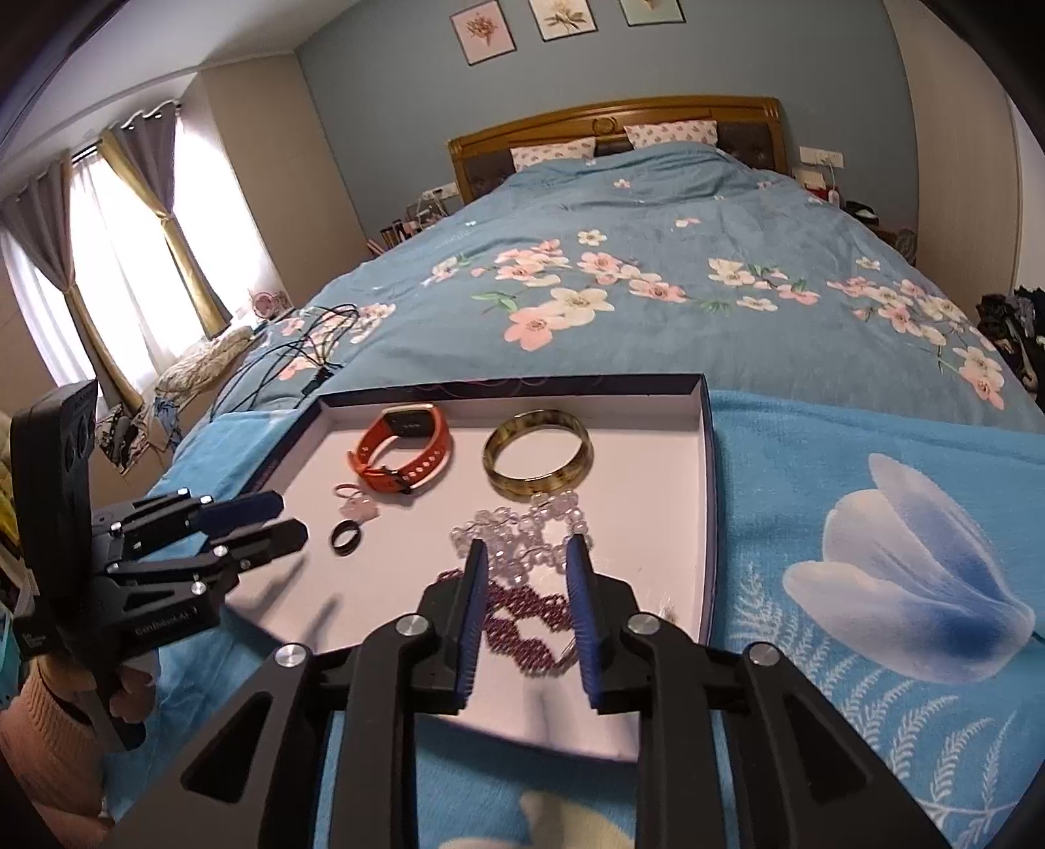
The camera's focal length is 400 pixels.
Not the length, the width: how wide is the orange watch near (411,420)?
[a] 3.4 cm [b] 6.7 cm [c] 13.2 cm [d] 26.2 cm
[b] 6.7 cm
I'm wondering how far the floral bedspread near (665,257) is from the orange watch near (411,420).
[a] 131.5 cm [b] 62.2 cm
[b] 62.2 cm
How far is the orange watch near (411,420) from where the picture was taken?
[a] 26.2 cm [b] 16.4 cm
[a] 26.2 cm
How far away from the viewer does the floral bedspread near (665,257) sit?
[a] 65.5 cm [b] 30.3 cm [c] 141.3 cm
[a] 65.5 cm
